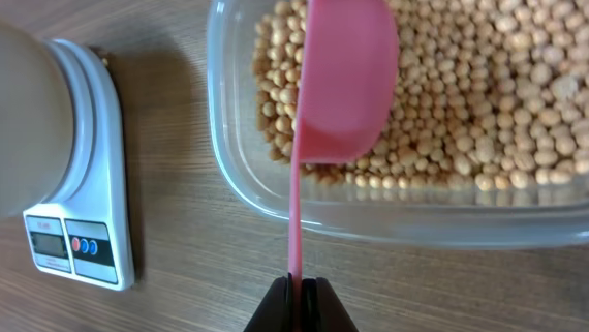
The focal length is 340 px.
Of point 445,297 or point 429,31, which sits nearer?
point 429,31

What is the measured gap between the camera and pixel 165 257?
0.27 metres

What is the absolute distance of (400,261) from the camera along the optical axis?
17.9cm

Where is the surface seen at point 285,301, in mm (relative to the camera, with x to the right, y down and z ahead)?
(-2, 31, 76)

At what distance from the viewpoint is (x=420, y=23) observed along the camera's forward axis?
0.14m

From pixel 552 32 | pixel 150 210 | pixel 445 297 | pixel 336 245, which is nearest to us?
pixel 552 32

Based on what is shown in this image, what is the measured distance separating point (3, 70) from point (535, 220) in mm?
285

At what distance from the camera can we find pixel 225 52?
0.14 m

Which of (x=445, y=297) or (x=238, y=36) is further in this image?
(x=445, y=297)

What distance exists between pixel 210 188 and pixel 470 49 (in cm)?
18.5

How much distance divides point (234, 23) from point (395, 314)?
16.9 cm

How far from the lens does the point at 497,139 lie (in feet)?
0.43

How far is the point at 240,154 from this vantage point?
0.473 ft

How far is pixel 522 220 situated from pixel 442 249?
0.257ft

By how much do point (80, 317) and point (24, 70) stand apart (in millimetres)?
252

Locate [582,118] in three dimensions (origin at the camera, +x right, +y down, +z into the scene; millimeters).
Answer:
(100, -17, 113)

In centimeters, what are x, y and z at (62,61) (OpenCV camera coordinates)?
(-18.0, -8.1, 26.4)

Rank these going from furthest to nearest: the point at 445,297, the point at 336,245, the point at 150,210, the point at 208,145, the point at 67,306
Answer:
the point at 67,306 → the point at 150,210 → the point at 208,145 → the point at 336,245 → the point at 445,297

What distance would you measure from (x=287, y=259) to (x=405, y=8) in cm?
15.5

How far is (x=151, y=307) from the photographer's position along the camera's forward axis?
0.28 m

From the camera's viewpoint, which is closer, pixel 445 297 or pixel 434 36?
pixel 434 36

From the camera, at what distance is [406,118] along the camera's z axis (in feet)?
0.47

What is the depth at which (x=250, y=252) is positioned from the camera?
0.23 m
